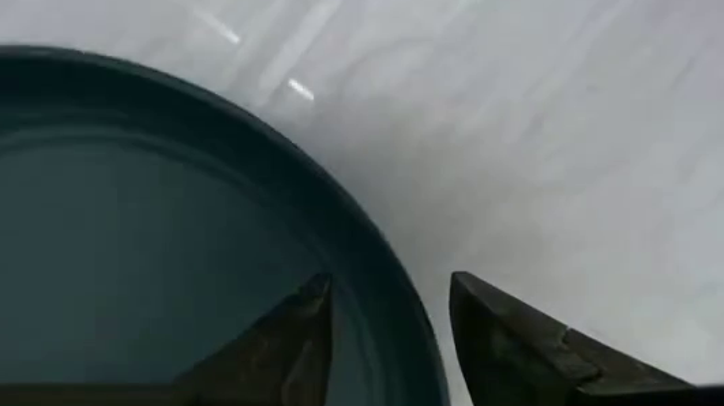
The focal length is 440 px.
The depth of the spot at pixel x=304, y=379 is 7.0 centimeters.
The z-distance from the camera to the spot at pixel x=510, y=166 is 14.0 centimeters.
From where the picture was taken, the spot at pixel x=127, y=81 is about 12.2 centimeters away.
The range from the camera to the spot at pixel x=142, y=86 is 12.3 centimeters.
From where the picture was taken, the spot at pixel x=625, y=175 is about 14.2 centimeters away.
